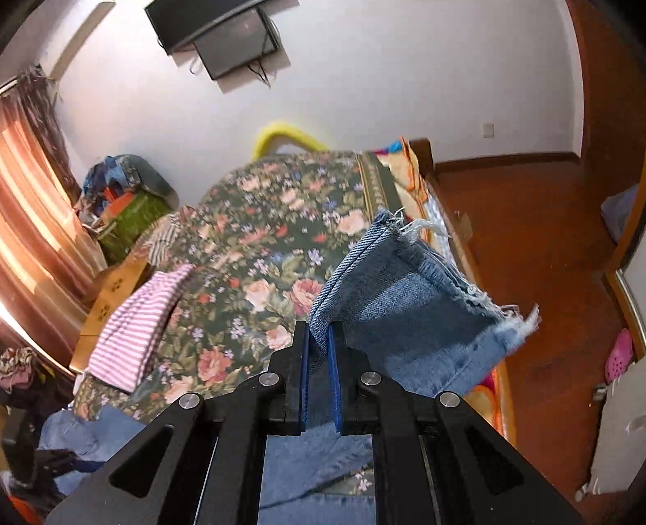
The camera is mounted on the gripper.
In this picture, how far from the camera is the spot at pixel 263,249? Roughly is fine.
44 cm.

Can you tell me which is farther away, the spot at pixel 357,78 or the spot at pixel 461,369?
The spot at pixel 357,78.

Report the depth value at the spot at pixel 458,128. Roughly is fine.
121 cm.

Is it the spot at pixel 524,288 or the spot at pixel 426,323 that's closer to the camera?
The spot at pixel 426,323.

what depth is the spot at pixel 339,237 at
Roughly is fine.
40 cm.

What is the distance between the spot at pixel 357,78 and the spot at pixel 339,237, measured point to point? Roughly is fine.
115 cm.

